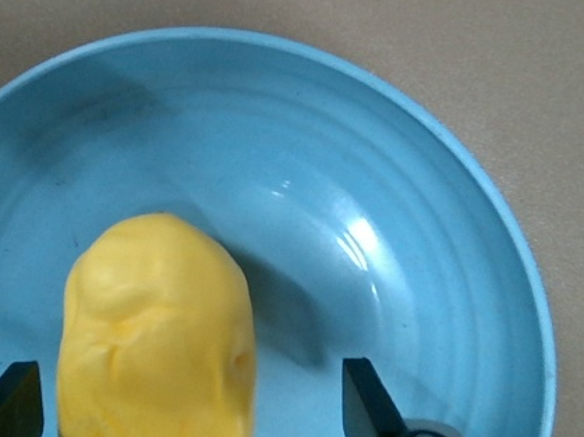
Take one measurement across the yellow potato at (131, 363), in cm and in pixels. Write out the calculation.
Real size ≈ 4.8 cm
Opposite edges: (59, 363), (255, 363)
Size in pixels = 255 - 59 = 196 px
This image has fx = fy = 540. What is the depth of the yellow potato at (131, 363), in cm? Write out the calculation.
Depth = focal length * real size / size in pixels = 540 * 4.8 / 196 = 13.2 cm
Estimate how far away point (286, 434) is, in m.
0.168
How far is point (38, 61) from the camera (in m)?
0.174
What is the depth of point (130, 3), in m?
0.169
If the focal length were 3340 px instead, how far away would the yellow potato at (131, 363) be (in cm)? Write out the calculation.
Depth = focal length * real size / size in pixels = 3340 * 4.8 / 196 = 81.8 cm
